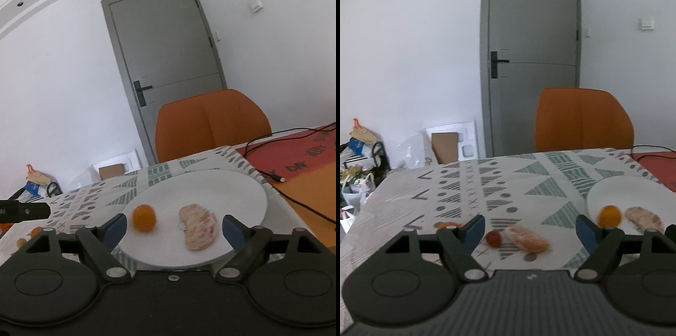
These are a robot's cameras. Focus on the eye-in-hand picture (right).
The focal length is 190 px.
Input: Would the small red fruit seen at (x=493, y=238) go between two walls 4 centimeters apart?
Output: yes
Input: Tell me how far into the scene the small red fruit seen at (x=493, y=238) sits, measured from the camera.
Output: From the lens, the small red fruit seen at (x=493, y=238) is about 252 millimeters away.
